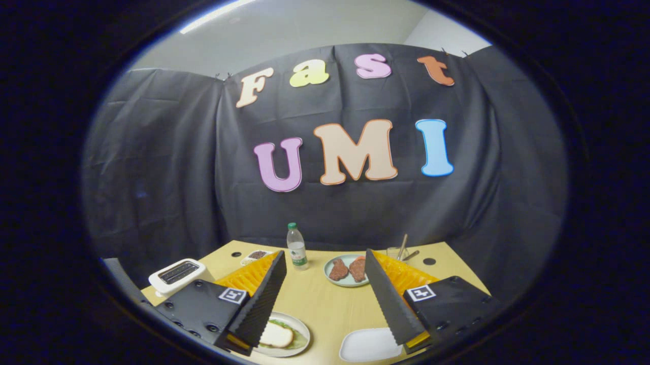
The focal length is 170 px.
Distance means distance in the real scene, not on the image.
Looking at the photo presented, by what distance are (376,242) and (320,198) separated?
0.378 m

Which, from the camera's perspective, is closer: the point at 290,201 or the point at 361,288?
the point at 361,288

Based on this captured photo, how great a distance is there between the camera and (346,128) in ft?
2.359

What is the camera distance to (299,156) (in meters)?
0.782

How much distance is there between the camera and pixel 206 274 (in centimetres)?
31.1

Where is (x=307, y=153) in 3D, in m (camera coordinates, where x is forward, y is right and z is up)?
(0.773, -0.100, 0.193)

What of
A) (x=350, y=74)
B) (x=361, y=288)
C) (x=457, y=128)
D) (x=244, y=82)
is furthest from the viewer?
(x=244, y=82)

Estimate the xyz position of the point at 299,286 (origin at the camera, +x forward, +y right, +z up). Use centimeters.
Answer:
(48.0, -10.1, -38.7)

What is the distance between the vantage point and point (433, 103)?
599mm

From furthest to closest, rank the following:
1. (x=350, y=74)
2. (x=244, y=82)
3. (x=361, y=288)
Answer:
(x=244, y=82)
(x=350, y=74)
(x=361, y=288)

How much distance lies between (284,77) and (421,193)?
1.041 metres

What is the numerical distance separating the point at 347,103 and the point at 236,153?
2.221 feet

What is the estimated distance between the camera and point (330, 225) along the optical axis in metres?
0.806

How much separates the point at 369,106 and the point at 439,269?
86.3cm

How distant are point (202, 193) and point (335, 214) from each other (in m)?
0.788

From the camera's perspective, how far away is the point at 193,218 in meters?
0.700

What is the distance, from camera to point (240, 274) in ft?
0.289

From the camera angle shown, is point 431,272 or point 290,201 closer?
point 431,272

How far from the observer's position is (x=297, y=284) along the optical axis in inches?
19.24

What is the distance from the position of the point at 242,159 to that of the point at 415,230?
101.5 cm

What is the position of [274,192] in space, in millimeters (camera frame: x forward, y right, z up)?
(836, -284, -22)

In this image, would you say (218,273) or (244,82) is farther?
(244,82)

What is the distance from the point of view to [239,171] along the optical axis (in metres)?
0.853
